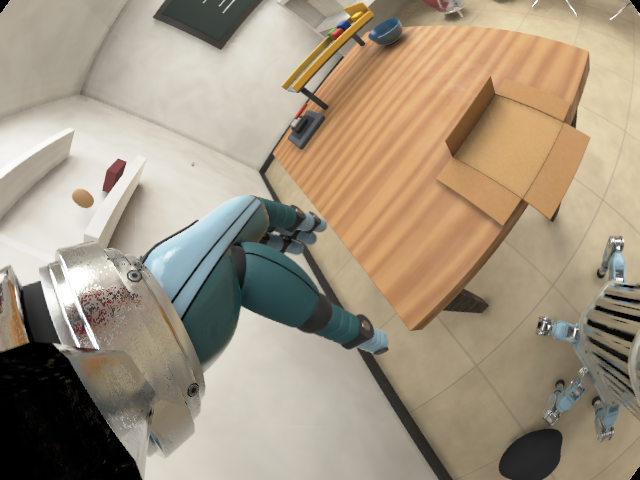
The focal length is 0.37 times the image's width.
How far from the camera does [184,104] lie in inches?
82.02

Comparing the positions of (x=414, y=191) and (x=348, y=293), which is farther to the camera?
(x=348, y=293)

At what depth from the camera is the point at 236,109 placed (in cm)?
239.9

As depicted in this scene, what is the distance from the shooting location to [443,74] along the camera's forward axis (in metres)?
0.377

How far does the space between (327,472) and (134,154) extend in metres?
2.150

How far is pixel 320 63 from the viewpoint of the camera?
1.729 ft

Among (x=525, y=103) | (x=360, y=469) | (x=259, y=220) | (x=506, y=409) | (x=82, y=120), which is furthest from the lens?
(x=82, y=120)

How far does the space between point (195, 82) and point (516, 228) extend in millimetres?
3106

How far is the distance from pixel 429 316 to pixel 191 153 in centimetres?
247.5

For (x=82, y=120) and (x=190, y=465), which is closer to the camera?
(x=190, y=465)

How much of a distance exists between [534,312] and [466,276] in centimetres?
86.3

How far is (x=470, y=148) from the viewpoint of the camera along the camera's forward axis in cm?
30.8

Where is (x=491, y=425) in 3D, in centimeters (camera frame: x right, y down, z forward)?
(77.3, 83.6, 62.4)

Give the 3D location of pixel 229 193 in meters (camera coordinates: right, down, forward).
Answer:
(-0.762, -0.392, 1.865)

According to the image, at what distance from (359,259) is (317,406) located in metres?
0.693

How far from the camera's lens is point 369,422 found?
2.617 ft

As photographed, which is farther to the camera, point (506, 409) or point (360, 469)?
point (506, 409)

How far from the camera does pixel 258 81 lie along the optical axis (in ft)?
7.504

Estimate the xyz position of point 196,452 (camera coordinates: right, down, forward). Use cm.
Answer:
(-32.3, 55.6, 37.7)

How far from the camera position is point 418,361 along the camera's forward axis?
102.0cm

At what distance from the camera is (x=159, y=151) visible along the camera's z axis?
1.615m

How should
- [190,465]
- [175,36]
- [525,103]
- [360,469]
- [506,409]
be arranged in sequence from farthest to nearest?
[175,36]
[506,409]
[360,469]
[190,465]
[525,103]

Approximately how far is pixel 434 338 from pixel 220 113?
296.0cm
